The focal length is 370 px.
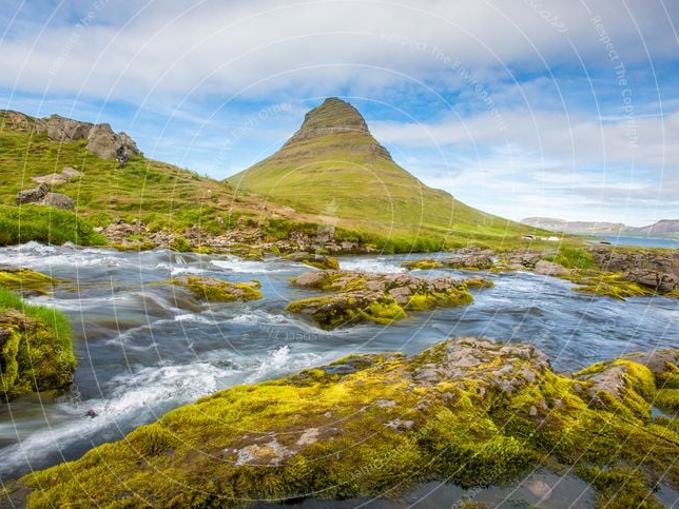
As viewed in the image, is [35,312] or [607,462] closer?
[607,462]

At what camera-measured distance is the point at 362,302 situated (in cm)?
2179

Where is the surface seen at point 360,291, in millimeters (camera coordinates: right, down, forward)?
(1306, 2472, 24311)

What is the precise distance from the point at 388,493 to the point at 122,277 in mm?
26021

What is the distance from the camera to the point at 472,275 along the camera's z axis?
46.1 meters

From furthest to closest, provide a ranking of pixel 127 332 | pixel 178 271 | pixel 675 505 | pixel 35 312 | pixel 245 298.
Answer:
pixel 178 271, pixel 245 298, pixel 127 332, pixel 35 312, pixel 675 505

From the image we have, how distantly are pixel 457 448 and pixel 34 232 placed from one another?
146 feet

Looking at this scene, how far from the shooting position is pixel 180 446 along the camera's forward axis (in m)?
6.68

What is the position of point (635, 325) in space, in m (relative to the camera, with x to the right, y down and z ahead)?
(20.00, 4.82, 25.61)

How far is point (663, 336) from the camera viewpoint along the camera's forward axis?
75.2 feet

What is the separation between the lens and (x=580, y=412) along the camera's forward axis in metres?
8.70

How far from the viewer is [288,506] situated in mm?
5458

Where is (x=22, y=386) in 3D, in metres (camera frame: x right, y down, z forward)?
(-8.19, 3.41, 9.10)

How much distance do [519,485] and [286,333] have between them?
12.9 metres

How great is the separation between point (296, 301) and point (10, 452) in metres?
15.8

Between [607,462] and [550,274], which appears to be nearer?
[607,462]

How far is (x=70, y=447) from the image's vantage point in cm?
710

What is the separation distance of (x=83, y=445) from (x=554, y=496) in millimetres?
8716

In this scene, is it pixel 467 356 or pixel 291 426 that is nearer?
pixel 291 426

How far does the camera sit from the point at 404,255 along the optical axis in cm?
6884

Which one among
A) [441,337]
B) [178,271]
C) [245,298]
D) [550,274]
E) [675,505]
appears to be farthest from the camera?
[550,274]

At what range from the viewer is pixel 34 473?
5.92 metres

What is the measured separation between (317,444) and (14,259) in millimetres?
32343
